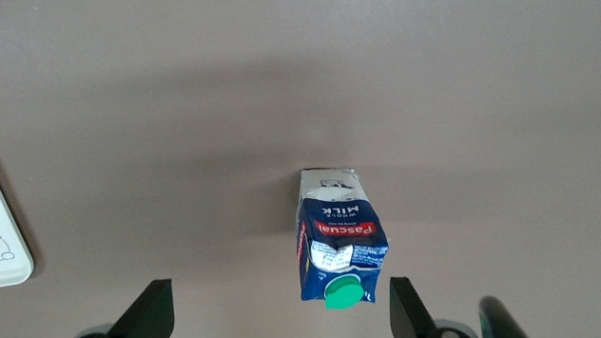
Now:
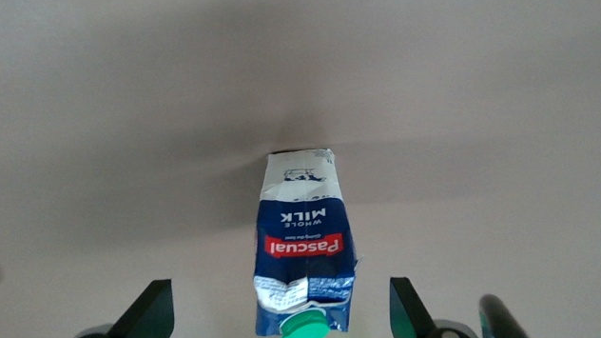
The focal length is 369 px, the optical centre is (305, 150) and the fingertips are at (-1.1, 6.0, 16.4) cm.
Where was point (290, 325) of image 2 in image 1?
[335, 284]
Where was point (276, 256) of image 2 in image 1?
[324, 233]
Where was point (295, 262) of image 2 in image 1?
[340, 237]
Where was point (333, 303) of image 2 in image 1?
[370, 268]
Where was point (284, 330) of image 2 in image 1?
[330, 290]
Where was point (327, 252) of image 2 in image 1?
[363, 234]
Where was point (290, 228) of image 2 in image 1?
[331, 217]
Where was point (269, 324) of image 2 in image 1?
[317, 284]
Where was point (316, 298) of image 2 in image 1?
[357, 264]
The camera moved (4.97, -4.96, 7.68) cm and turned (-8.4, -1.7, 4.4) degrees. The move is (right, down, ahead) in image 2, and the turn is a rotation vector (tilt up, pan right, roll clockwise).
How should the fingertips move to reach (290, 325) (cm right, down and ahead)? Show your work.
Match in image 1: (335, 284)
Lens distortion: small
Corrected for the turn = (335, 284) rotated by (8.4, 1.7, -4.4) degrees = (352, 223)
Shift in y = 223 - 325 = -102 px
Pixels from centre = 223 - 150 = 73 px
Depth = (focal length * move down - pixels from centre * move ahead) / shift = (369 * (-4.96) - 73 * 7.68) / (-102) = (-1830.24 - 560.64) / (-102) = -2390.88 / (-102) = 23.4 cm
Right of the camera = (x - centre x) * depth / focal length = (290 - 305) * 23.4 / 369 = -1.0 cm
Down from the camera = (y - centre y) * depth / focal length = (325 - 150) * 23.4 / 369 = 11.1 cm
From the fingertips = (right, down, depth) - fingertips = (-1.0, 11.1, 23.4) - (-1.1, 6.0, 16.4) = (0.1, 5.1, 7.0) cm
Would the fingertips close on that exact spot? no
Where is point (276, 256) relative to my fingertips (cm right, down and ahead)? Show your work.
Match in image 1: (324, 233)
Lens distortion: small
Corrected for the turn = (324, 233) rotated by (8.4, 1.7, -4.4) degrees = (339, 176)
Shift in y = 176 - 256 = -80 px
Pixels from centre = 176 - 150 = 26 px
Depth = (focal length * move down - pixels from centre * move ahead) / shift = (369 * (-4.96) - 26 * 7.68) / (-80) = (-1830.24 - 199.68) / (-80) = -2029.92 / (-80) = 25.4 cm
Right of the camera = (x - centre x) * depth / focal length = (276 - 305) * 25.4 / 369 = -2.0 cm
Down from the camera = (y - centre y) * depth / focal length = (256 - 150) * 25.4 / 369 = 7.3 cm
From the fingertips = (right, down, depth) - fingertips = (-2.0, 7.3, 25.4) - (-1.1, 6.0, 16.4) = (-0.9, 1.3, 9.0) cm
Would the fingertips close on that exact spot? no
